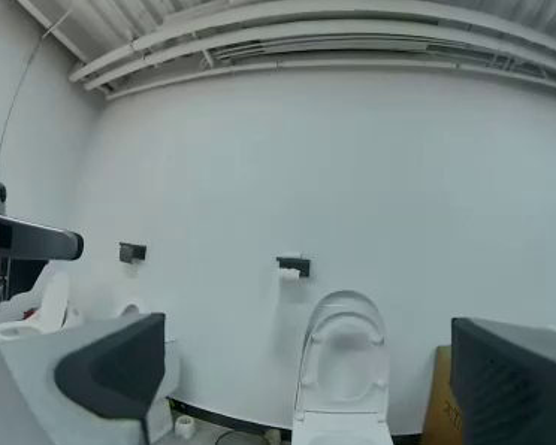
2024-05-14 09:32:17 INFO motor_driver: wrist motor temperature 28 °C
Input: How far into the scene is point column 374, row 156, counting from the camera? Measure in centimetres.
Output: 122.6 cm
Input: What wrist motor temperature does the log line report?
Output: The log line reports a wrist motor temperature of 28 °C.
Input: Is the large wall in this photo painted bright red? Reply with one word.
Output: No
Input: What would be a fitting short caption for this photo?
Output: White toilets along a plain wall
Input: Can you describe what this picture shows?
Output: A wide-angle view shows a white toilet with its lid up against a plain pale wall, with paper holders on the wall, pipes overhead, a cardboard box to the right and dark gripper fingers at the edges.
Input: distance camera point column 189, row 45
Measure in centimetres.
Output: 131.4 cm
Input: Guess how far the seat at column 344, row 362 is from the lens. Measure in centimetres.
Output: 86.9 cm
